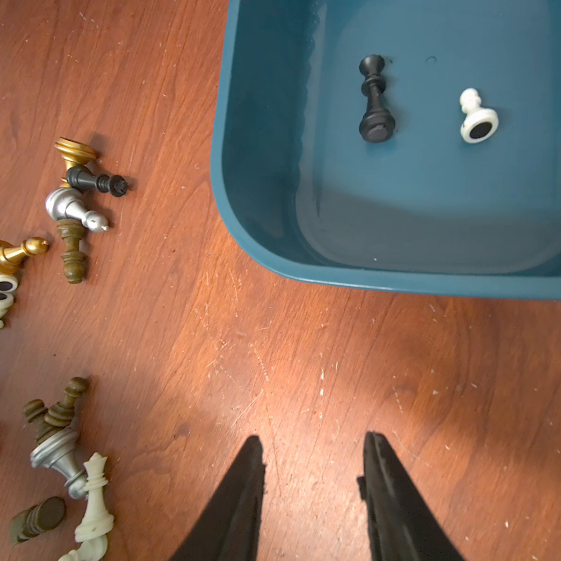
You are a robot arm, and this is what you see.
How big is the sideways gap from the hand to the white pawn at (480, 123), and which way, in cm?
7.4 cm right
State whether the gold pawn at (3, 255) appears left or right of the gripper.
left
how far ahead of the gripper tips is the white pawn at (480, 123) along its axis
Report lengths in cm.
10.1 cm
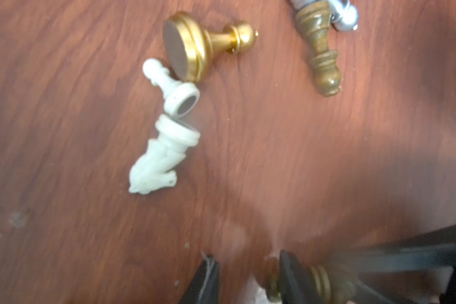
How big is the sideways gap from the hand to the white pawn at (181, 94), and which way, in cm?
2.7 cm left
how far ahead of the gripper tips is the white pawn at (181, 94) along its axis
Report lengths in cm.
1.7 cm
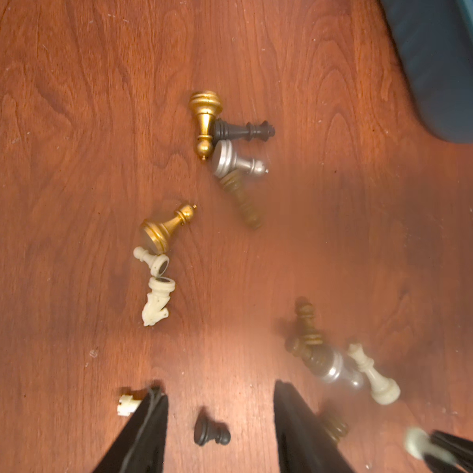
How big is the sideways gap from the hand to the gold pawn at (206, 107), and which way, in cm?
1.3 cm left
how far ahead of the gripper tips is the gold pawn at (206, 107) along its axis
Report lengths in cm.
14.9 cm
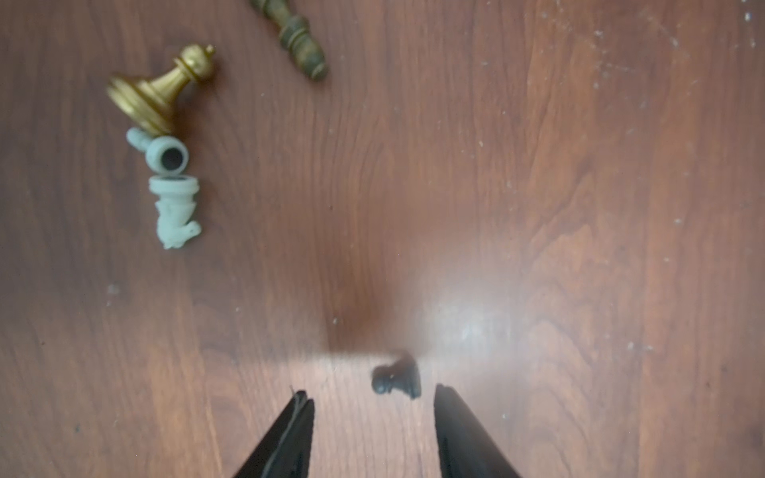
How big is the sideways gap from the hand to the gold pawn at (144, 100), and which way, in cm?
9.3 cm left
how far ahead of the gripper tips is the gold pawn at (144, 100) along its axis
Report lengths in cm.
5.6 cm
